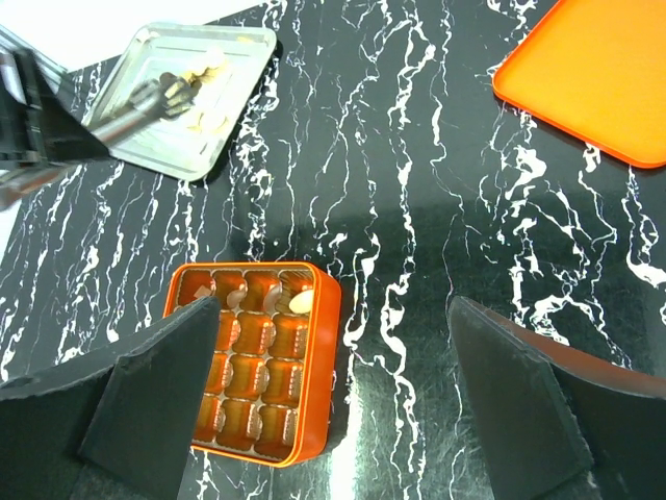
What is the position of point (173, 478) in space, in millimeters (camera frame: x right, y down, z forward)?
(-44, 60, 109)

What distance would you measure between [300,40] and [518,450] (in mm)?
608

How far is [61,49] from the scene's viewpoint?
2.648 feet

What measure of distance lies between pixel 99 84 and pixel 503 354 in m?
0.887

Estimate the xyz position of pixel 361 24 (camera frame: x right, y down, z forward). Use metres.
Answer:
(0.033, -0.308, 0.543)

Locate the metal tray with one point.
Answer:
(167, 148)

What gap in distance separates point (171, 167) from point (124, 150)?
0.428 ft

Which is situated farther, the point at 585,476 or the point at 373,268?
the point at 373,268

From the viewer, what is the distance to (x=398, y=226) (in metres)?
0.431

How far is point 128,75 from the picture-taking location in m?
0.728

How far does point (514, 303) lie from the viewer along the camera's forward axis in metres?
0.364

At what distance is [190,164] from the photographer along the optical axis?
586 millimetres

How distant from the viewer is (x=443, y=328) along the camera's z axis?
38.1cm

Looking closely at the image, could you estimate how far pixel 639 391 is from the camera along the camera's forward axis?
0.063 meters

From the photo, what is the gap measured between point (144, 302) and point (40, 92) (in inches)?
10.96

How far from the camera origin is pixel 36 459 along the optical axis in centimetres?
6.1

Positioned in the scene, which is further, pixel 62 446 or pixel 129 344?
pixel 129 344

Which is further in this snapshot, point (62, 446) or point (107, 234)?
point (107, 234)

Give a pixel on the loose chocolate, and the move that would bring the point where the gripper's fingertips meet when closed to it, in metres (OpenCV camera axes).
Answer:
[212, 71], offset (-0.193, -0.306, 0.485)
